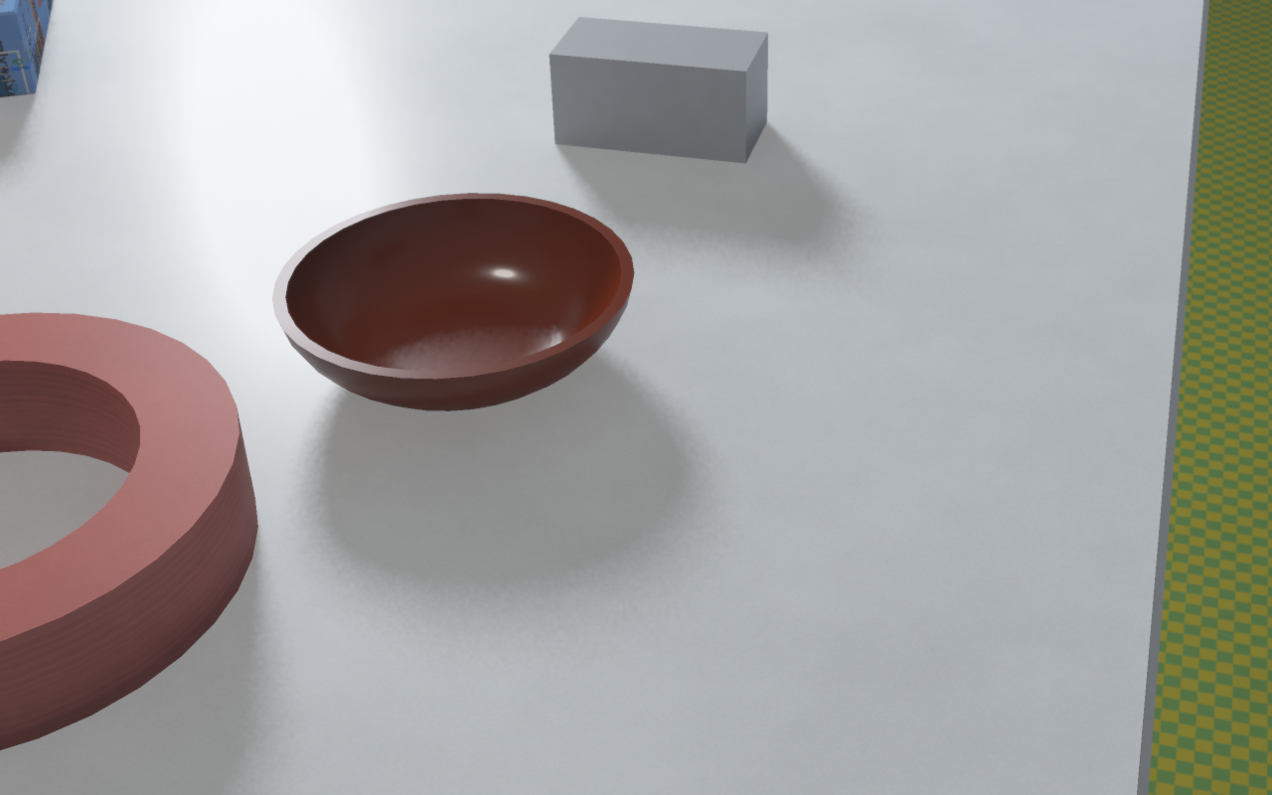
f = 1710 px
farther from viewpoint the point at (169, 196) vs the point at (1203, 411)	point at (1203, 411)
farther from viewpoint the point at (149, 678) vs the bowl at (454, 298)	bowl at (454, 298)
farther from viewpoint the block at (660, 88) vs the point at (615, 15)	point at (615, 15)
